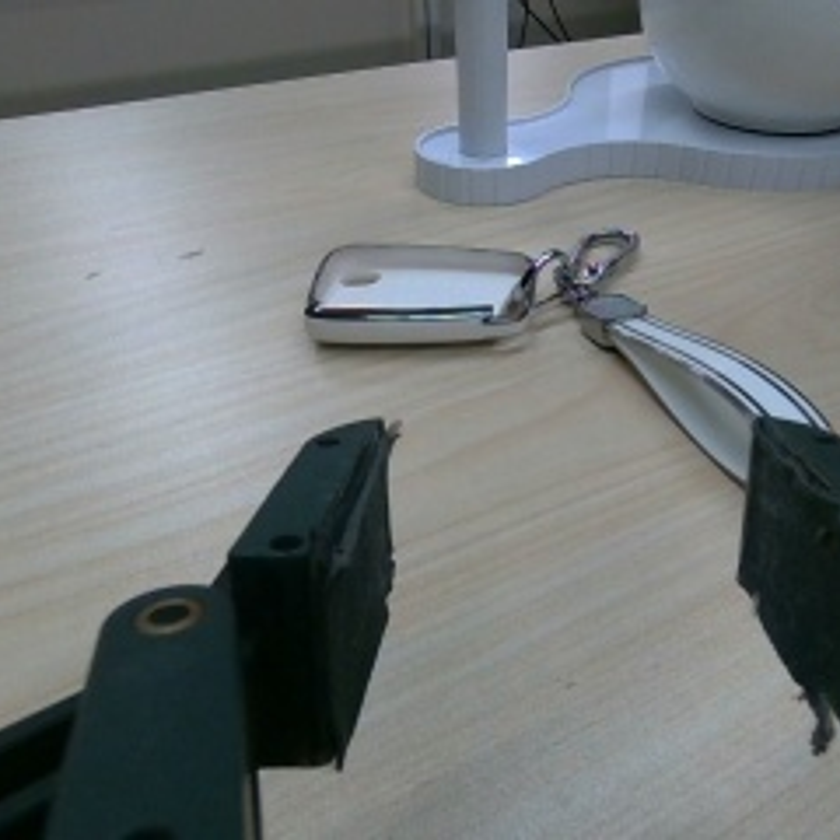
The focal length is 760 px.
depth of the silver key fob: 22cm
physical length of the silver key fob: 6cm
